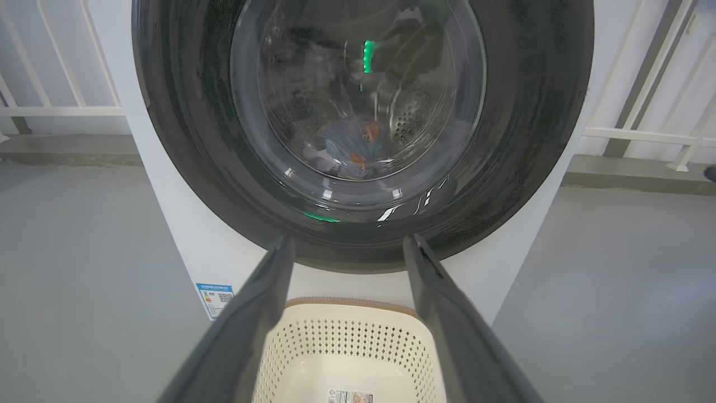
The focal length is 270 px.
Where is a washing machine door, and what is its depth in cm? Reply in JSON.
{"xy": [184, 139], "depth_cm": 30.0}
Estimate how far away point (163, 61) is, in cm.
25.7
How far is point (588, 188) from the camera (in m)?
1.079
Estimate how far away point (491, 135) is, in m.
0.298
